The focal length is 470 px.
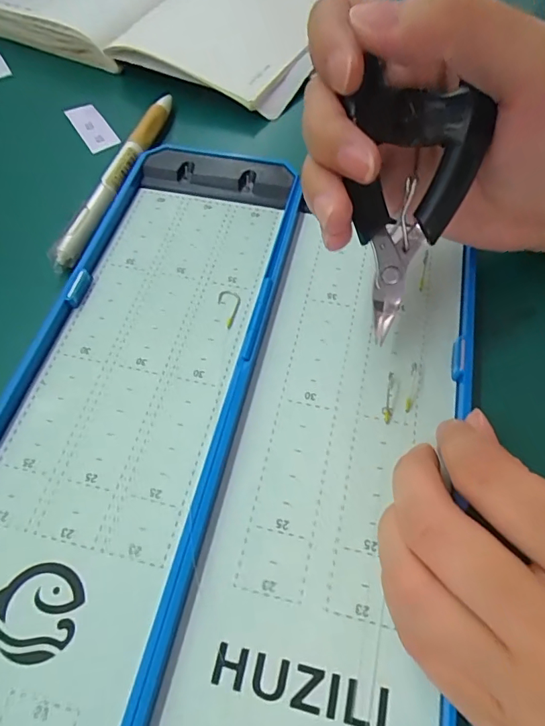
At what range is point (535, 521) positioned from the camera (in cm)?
11.7

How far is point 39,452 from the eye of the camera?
0.179m

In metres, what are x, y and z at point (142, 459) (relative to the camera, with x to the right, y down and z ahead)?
(-0.049, 0.037, 0.177)

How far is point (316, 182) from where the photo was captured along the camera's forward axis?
0.155m

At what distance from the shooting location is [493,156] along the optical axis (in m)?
0.157

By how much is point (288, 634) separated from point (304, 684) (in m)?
0.014

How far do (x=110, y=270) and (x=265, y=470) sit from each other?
0.123 m

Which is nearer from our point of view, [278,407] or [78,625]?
[78,625]

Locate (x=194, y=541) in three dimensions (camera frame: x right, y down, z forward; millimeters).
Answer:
(-26, 60, 156)

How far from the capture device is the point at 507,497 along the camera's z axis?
0.122m

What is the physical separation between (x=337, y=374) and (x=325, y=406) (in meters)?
0.016

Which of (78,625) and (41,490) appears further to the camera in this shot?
(41,490)

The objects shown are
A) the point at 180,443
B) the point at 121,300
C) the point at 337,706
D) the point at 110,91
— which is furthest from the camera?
the point at 110,91

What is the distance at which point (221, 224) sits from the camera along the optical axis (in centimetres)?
23.7

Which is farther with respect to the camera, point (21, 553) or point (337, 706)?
point (21, 553)

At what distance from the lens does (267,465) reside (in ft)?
0.573

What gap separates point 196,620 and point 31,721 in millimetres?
54

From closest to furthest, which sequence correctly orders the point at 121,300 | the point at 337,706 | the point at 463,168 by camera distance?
the point at 337,706 → the point at 463,168 → the point at 121,300

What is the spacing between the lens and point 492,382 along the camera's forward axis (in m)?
0.188

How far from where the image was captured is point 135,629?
14.8 cm

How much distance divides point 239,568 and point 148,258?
148 millimetres

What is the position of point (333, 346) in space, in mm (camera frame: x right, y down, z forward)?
(26, -7, 200)

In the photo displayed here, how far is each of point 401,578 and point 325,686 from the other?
4.7 cm
